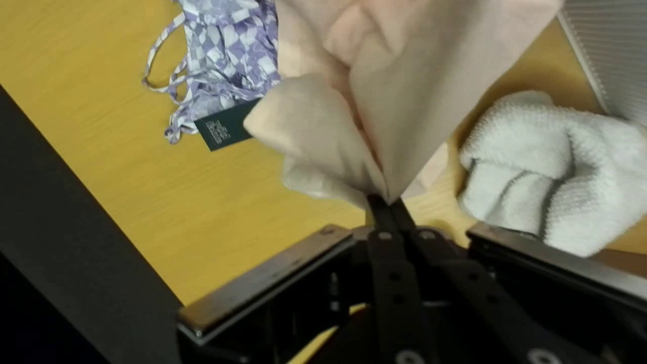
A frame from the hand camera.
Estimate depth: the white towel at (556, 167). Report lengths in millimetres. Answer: about 331 mm
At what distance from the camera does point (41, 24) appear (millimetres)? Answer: about 387 mm
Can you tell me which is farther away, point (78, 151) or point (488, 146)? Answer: point (78, 151)
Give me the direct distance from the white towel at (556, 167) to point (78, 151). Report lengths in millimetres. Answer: about 517 mm
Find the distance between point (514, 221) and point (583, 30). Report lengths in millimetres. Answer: about 174 mm
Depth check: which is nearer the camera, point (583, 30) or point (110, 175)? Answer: point (583, 30)
